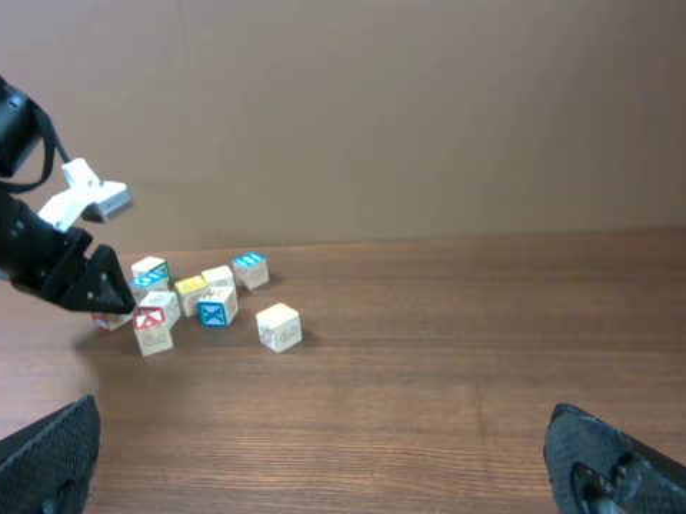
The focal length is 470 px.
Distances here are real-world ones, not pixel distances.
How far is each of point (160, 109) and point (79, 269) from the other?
26.1cm

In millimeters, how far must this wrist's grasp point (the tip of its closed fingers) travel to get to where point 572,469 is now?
48

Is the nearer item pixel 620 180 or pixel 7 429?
pixel 7 429

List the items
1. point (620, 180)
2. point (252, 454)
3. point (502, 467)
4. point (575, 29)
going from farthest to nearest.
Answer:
point (620, 180), point (575, 29), point (252, 454), point (502, 467)

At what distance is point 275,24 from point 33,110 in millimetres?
273

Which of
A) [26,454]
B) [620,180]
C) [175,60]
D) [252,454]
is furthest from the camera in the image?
[620,180]

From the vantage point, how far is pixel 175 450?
0.322 meters

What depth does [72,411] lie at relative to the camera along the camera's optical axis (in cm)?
8.4

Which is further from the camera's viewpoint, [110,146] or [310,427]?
[110,146]

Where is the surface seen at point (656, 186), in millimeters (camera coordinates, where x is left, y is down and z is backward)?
(-384, -87, -580)

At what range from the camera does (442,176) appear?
0.589m

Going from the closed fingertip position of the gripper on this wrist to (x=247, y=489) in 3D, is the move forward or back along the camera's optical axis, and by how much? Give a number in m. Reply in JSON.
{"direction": "forward", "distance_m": 0.197}

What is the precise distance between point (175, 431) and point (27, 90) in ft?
1.621

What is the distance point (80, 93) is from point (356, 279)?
416mm

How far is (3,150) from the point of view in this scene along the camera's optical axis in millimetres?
341

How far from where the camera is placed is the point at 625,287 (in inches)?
18.90

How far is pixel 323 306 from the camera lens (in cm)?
48.6

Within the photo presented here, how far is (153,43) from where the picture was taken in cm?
53.3

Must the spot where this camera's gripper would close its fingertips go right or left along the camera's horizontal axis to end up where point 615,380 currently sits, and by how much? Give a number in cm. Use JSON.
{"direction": "right", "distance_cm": 21.1}

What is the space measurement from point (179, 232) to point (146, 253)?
0.204 feet

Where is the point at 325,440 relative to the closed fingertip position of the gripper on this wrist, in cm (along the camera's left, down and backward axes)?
(0.8, 9.4, -22.8)

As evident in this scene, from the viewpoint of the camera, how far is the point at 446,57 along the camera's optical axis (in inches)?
20.69

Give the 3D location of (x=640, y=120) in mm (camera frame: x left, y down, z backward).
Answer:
(-344, -158, -546)

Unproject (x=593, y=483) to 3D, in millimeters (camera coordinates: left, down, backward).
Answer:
(-43, 39, -81)

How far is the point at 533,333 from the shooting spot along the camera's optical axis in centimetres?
42.0

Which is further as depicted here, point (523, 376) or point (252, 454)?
point (523, 376)

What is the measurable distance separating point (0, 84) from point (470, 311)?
1.480 ft
